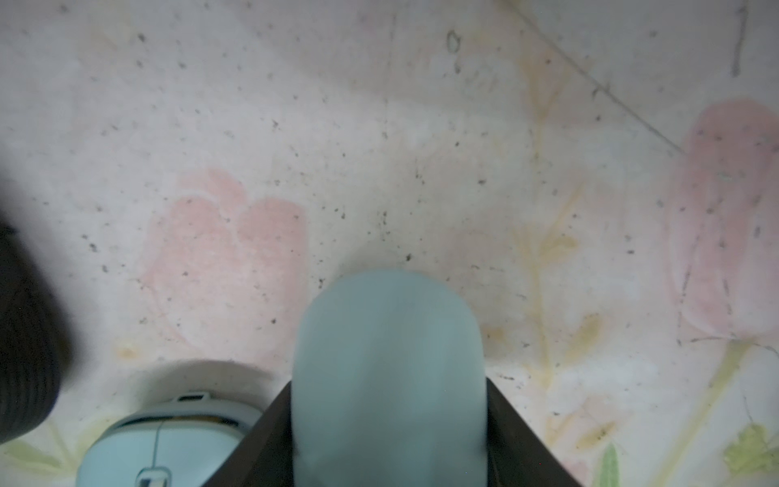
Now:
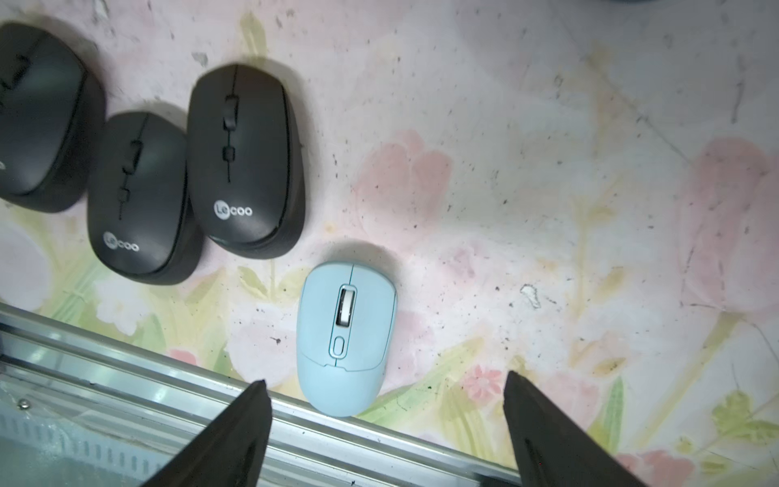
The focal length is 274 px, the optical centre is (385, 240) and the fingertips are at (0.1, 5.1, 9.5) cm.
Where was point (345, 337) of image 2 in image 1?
out of view
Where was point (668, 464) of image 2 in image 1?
out of view
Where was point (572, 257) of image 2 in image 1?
[525, 315]
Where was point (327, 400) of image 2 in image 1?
out of view
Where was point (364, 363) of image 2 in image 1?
out of view
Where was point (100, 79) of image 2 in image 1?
out of view
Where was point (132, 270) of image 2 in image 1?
out of view
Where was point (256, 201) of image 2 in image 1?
out of view
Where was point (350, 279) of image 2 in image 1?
[155, 456]
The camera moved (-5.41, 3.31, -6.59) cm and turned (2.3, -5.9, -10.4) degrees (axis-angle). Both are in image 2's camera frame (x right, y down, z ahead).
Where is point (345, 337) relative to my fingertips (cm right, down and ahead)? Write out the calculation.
Same point in image 1: out of view, so can't triangulate
Depth ≈ 15.5 cm
Right of the camera ≈ -2.2 cm
Down from the camera ≈ 5.1 cm
From the fingertips = (right, down, depth) - fingertips = (-2.2, 5.1, 15.5) - (0.1, 5.1, 9.5) = (-2.3, 0.0, 6.0) cm
Between the fingers? no
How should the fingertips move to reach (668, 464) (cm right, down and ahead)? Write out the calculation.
Same point in image 1: out of view, so can't triangulate
Depth ≈ 20.2 cm
Right of the camera ≈ 21.0 cm
Down from the camera ≈ 15.4 cm
From the fingertips = (right, down, depth) - fingertips = (21.0, 15.4, 20.2) - (0.1, 5.1, 9.5) = (20.9, 10.3, 10.7) cm
Between the fingers? no
